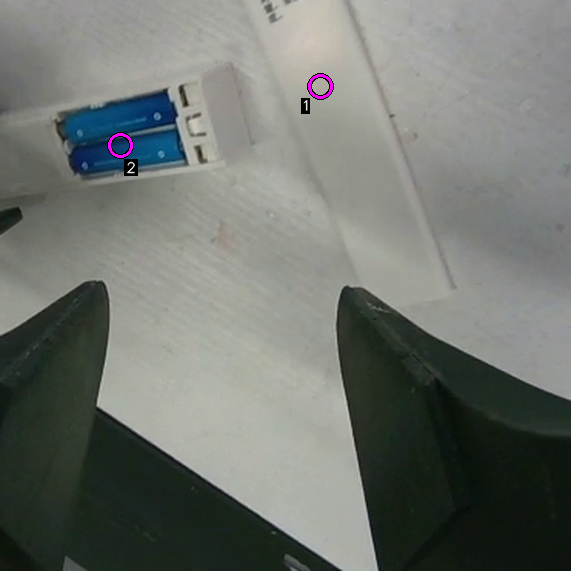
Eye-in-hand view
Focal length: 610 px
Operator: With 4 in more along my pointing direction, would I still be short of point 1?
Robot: no
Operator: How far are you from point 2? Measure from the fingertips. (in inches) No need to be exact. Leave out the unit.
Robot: 3
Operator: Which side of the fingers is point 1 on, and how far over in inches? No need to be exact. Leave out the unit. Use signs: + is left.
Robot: -1
